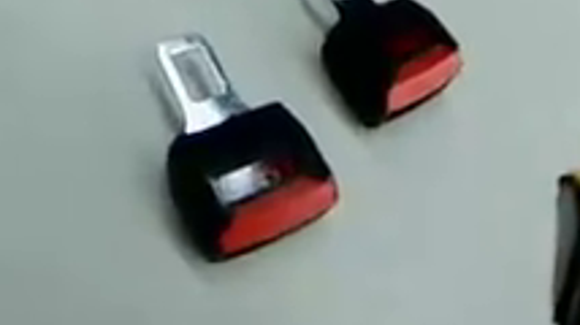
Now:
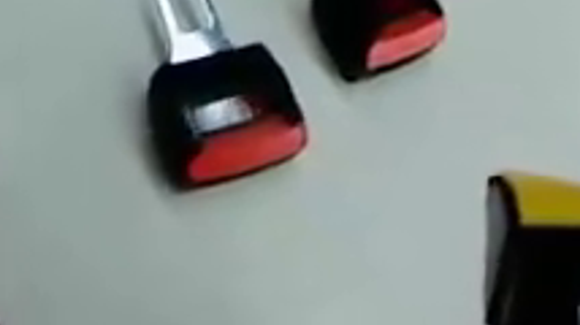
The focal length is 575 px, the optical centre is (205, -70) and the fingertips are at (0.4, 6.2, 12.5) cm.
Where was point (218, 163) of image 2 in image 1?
[250, 230]
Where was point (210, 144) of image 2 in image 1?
[240, 213]
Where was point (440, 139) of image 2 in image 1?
[470, 171]
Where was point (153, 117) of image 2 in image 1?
[175, 190]
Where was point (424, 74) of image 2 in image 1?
[444, 109]
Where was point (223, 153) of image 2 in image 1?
[254, 219]
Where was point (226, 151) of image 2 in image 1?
[257, 217]
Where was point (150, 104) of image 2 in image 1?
[170, 177]
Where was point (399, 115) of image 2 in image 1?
[424, 154]
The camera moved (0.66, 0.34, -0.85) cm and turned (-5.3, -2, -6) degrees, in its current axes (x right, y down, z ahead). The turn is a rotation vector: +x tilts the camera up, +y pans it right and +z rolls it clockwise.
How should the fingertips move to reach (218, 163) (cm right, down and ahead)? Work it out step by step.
Same point in image 1: (250, 230)
Lens distortion: large, but it has little effect on this depth
Corrected for the turn = (250, 230) rotated by (5.3, 2, 6) degrees = (240, 170)
Parallax in x = 240 - 218 = 22 px
Pixels from centre = 240 - 205 = 35 px
Depth = (focal length · move right - pixels from centre · move ahead) / parallax = (575 · 0.66 - 35 · (-0.85)) / 22 = (379.5 - (-29.75)) / 22 = 409.25 / 22 = 18.6 cm
Right of the camera ≈ 0.4 cm
Down from the camera ≈ 8.0 cm
Offset = (right, down, depth) - fingertips = (0.4, 8.0, 18.6) - (0.4, 6.2, 12.5) = (0.0, 1.8, 6.1) cm
Would closing now pinch that exact spot? no
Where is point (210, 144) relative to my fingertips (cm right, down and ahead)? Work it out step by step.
Same point in image 1: (240, 213)
Lens distortion: large, but it has little effect on this depth
Corrected for the turn = (240, 213) rotated by (5.3, 2, 6) degrees = (232, 153)
Parallax in x = 232 - 210 = 22 px
Pixels from centre = 232 - 205 = 27 px
Depth = (focal length · move right - pixels from centre · move ahead) / parallax = (575 · 0.66 - 27 · (-0.85)) / 22 = (379.5 - (-22.95)) / 22 = 402.45 / 22 = 18.3 cm
Right of the camera ≈ 0.1 cm
Down from the camera ≈ 7.2 cm
Offset = (right, down, depth) - fingertips = (0.1, 7.2, 18.3) - (0.4, 6.2, 12.5) = (-0.3, 1.0, 5.8) cm
Would closing now pinch that exact spot? no
